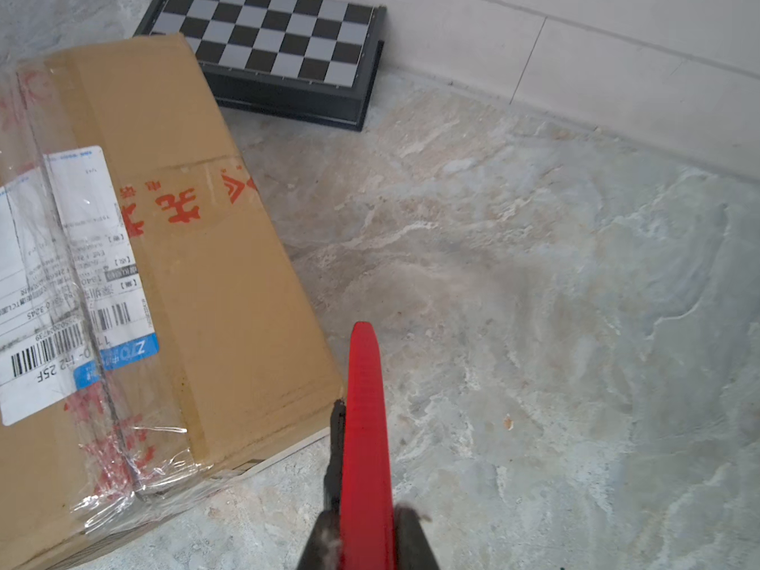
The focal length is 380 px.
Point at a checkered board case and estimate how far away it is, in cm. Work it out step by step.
Location: (293, 43)
Edges: (140, 26), (376, 69)
Span in pixels = sqrt((376 - 140)^2 + (69 - 26)^2) = 240 px
Physical span ≈ 25.2 cm
Distance from the camera = focal length * physical span / span in pixels = 380 * 25.2 / 240 = 39.9 cm
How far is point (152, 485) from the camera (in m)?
0.17
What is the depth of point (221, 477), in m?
0.20
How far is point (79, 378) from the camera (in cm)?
18.6
